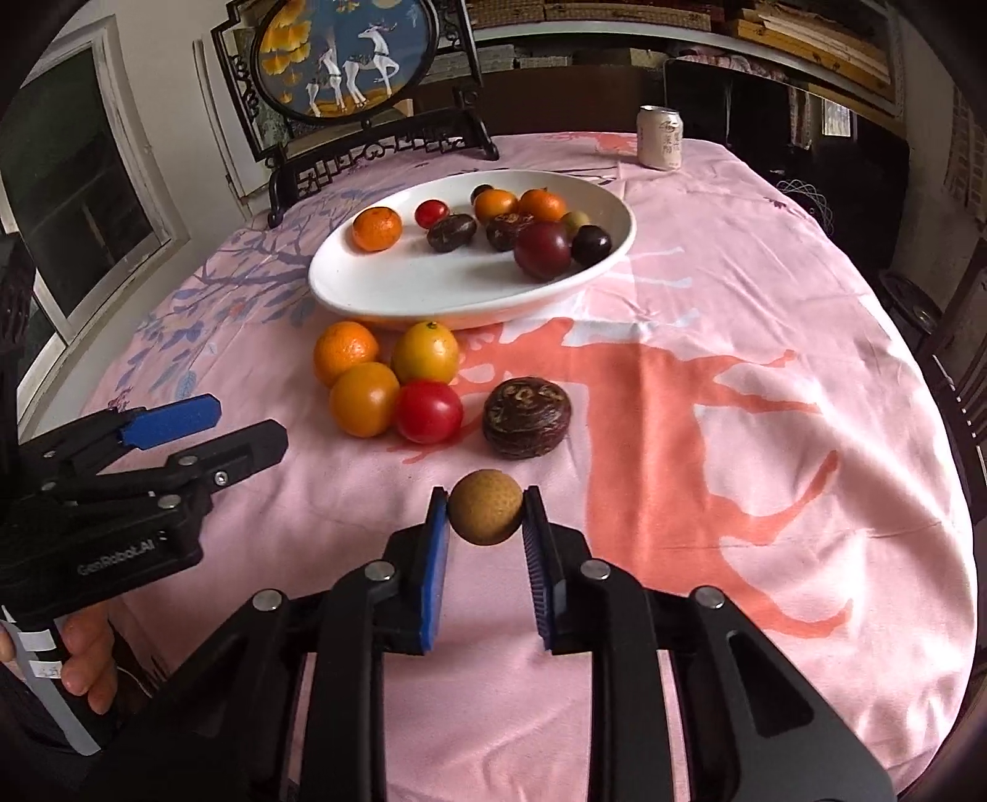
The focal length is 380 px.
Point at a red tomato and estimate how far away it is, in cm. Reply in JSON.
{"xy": [430, 408], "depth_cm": 16.9}
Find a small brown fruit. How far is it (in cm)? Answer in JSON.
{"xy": [485, 500], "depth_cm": 11.1}
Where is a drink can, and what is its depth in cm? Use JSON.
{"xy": [659, 126], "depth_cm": 36.1}
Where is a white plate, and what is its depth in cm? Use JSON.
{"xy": [402, 285], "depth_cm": 27.3}
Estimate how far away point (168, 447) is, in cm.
21.0
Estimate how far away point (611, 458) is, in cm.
16.3
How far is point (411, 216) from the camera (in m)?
0.344
